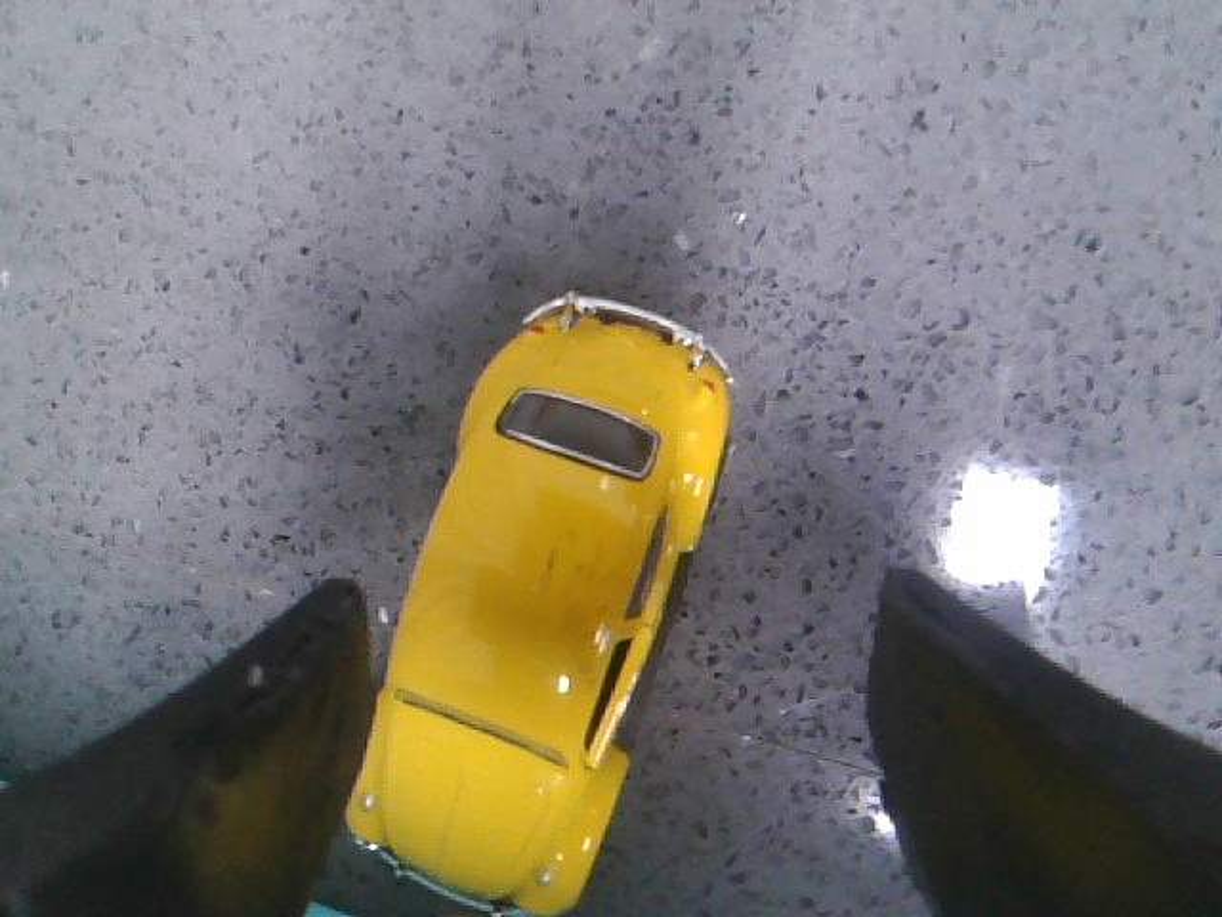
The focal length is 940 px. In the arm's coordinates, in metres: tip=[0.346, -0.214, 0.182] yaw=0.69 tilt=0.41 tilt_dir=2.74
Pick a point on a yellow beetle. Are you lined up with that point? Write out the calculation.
Yellow beetle: pixel (566, 526)
Going straight down, the gripper lands at: (641, 637)
Offset right in the picture ≈ -0.011 m
Offset up in the picture ≈ 0.017 m
Picture right, in the arm's axes = (cos(yaw), sin(yaw)) = (cos(0.69), sin(0.69)) = (0.771, 0.637)
Picture up, in the arm's axes = (-sin(yaw), cos(yaw)) = (-0.637, 0.771)
Move = offset right × picture right + offset up × picture up = -0.011 × (0.771, 0.637) + 0.017 × (-0.637, 0.771) = (-0.019, 0.006) m
New position = tip + move = (0.346, -0.214) + (-0.019, 0.006) = (0.327, -0.208) m
Distance to move = √((-0.019)² + 0.006²) = 0.01992 m
Lined up (within 0.02 m)? 0.01992 < 0.02, so yes
